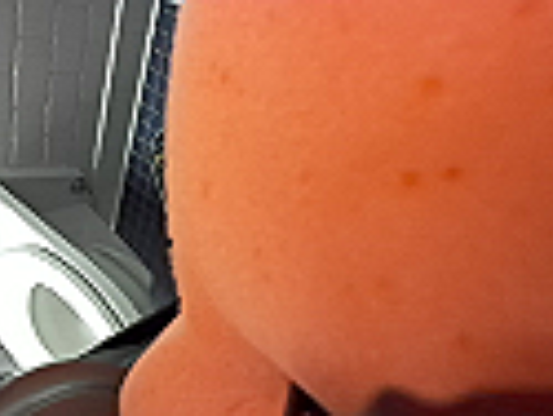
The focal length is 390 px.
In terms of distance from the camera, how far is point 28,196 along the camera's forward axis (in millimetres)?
1067

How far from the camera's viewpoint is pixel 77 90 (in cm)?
110.9

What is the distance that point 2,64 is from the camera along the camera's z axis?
932mm

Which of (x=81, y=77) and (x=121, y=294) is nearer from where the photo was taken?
(x=121, y=294)

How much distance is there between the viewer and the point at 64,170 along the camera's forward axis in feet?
3.776

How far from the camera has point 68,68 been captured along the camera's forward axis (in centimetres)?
106.7

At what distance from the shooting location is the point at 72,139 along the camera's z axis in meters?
1.152

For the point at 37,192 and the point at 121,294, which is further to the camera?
the point at 37,192

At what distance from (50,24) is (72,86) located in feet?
0.540

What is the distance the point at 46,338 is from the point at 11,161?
485 mm

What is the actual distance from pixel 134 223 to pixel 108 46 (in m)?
0.579

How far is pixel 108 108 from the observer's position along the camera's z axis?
1174 mm

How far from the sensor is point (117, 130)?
4.031ft

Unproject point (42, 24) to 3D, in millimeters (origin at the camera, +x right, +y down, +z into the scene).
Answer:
(-601, -471, 975)

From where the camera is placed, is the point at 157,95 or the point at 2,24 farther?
the point at 157,95

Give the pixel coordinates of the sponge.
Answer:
(418, 188)

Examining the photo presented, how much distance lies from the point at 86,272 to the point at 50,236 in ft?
0.429

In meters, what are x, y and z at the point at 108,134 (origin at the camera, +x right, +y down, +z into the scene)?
(-0.533, -0.231, 1.214)
